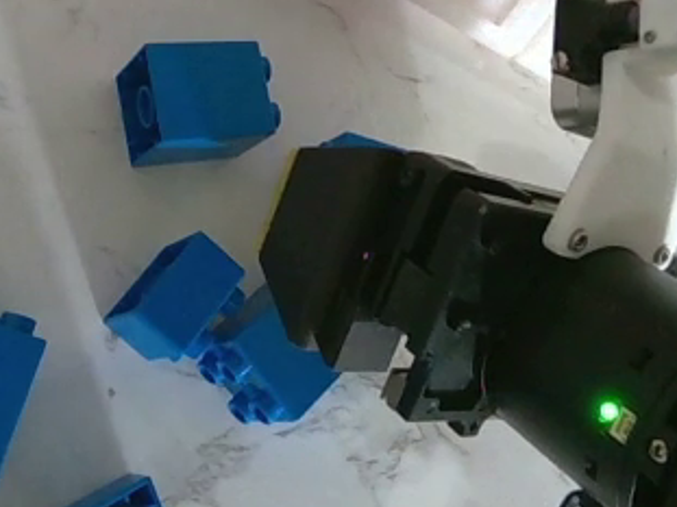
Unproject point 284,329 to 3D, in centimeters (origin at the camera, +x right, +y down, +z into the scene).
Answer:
(-1.6, 2.2, 26.2)

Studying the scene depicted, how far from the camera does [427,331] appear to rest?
206mm

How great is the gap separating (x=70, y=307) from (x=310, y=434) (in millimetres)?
90

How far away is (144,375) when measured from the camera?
27.2 cm

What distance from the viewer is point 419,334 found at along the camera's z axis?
0.685ft

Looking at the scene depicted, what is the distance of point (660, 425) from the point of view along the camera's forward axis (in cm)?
18.1

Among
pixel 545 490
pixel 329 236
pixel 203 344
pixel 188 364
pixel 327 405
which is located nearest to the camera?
pixel 329 236

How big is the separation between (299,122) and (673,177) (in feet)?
0.473

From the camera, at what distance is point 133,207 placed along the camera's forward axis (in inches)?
10.91

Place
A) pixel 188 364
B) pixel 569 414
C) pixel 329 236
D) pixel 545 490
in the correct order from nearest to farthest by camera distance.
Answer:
pixel 569 414 < pixel 329 236 < pixel 188 364 < pixel 545 490

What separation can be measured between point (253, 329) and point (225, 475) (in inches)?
2.12

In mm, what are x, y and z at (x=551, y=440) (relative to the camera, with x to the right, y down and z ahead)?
(51, 44, 207)

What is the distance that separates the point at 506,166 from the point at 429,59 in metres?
0.056

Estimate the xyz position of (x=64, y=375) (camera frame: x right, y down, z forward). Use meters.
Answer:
(-0.080, 0.035, 0.260)

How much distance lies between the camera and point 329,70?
0.323 meters

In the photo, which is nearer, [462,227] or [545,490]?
[462,227]

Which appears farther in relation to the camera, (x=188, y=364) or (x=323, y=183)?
(x=188, y=364)

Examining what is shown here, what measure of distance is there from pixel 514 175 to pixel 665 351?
7.29 inches

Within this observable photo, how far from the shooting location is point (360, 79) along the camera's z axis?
1.082 feet

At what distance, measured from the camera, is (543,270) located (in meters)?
0.215

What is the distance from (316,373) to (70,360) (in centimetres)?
7.3

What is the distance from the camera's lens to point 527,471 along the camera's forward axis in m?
0.342

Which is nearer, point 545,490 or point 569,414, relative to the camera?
point 569,414
